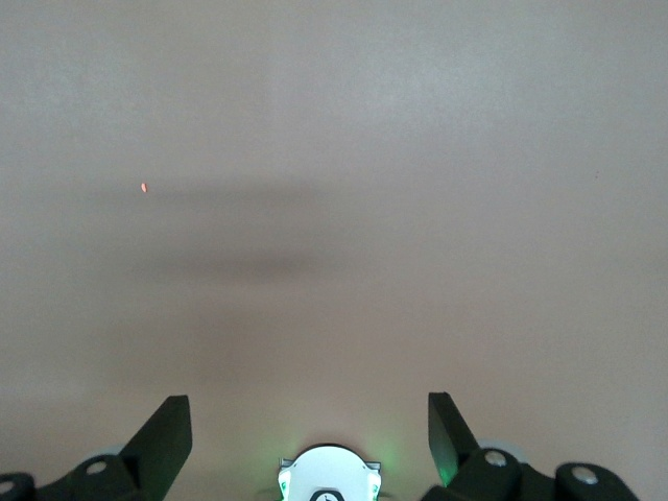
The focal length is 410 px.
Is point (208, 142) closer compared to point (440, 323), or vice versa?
point (208, 142)

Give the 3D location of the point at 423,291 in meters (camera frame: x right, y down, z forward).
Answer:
(0.138, 0.063, 0.644)

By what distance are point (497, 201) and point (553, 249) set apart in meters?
0.120

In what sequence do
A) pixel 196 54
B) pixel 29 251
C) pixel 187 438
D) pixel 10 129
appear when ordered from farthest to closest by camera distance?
pixel 29 251 → pixel 10 129 → pixel 196 54 → pixel 187 438

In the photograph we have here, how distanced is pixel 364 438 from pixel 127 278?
496mm

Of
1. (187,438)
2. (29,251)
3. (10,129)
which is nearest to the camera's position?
(187,438)

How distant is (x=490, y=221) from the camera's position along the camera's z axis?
60.9cm

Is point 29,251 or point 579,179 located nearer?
point 579,179

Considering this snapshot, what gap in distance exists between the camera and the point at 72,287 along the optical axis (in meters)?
0.662

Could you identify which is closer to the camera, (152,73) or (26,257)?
(152,73)

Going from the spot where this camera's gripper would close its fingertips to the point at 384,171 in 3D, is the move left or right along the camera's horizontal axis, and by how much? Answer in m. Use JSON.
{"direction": "right", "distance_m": 0.081}

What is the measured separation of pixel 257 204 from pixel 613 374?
65.2 centimetres

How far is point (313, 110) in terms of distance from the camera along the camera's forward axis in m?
0.572

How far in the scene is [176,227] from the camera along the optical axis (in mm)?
627

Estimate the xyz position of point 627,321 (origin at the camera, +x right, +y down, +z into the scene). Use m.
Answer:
(0.471, 0.113, 0.647)

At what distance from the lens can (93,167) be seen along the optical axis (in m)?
0.605

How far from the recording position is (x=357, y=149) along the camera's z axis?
58.5 cm

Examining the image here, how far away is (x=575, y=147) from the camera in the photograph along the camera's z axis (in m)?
0.575

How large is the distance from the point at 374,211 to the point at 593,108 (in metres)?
0.337

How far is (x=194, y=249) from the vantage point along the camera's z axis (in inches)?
25.07

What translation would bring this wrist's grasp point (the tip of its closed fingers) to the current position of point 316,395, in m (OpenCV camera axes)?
(-0.024, 0.190, 0.542)

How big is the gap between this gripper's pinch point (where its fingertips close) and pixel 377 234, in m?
0.470

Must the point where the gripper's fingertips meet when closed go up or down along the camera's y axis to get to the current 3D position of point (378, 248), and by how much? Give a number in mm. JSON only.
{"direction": "up", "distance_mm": 65}

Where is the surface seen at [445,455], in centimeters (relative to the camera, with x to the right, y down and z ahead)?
(3.4, 6.4, 12.6)

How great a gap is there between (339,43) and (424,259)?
334 mm

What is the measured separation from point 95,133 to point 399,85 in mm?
447

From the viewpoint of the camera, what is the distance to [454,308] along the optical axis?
2.134 feet
